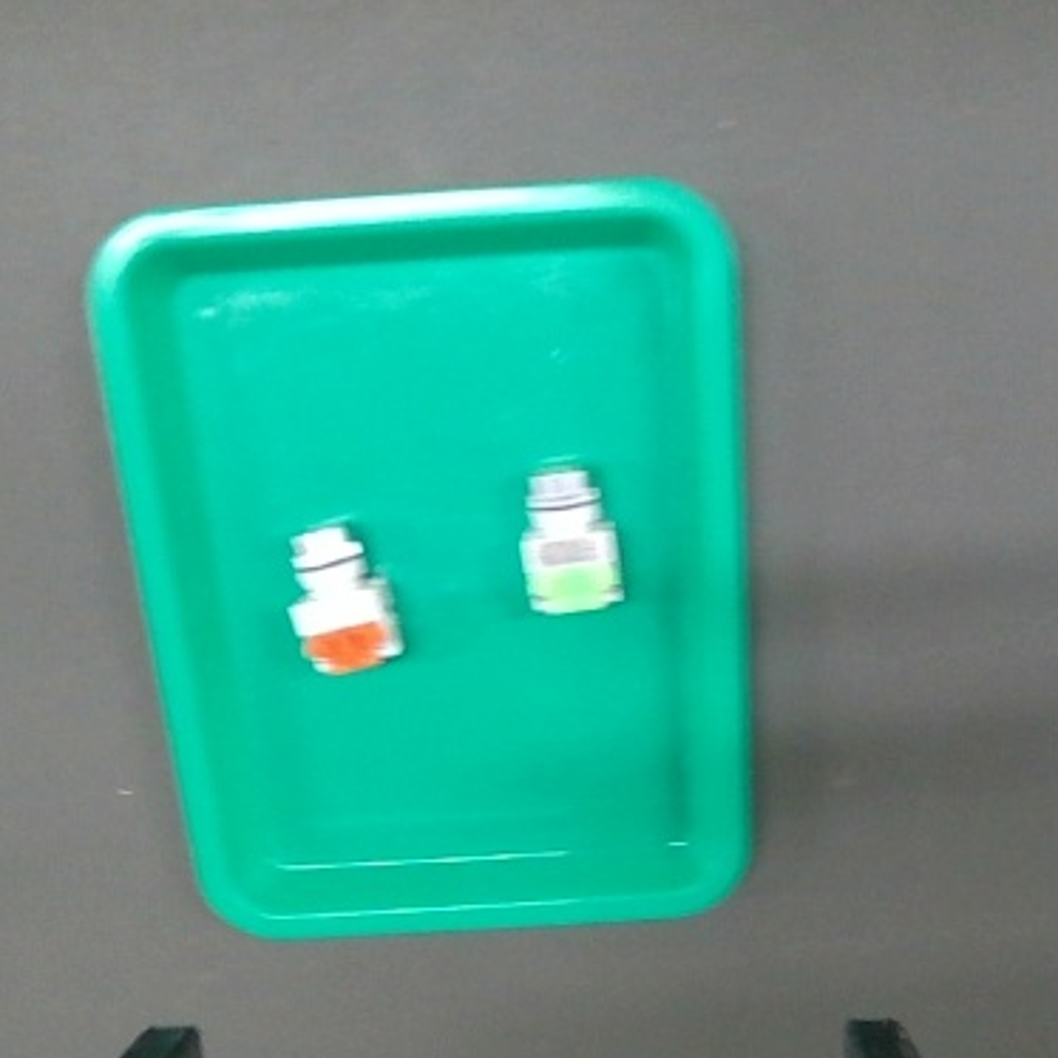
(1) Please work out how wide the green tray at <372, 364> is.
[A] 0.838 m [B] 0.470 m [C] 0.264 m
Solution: [C] 0.264 m
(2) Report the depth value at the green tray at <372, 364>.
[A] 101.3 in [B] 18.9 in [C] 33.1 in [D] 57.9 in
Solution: [B] 18.9 in
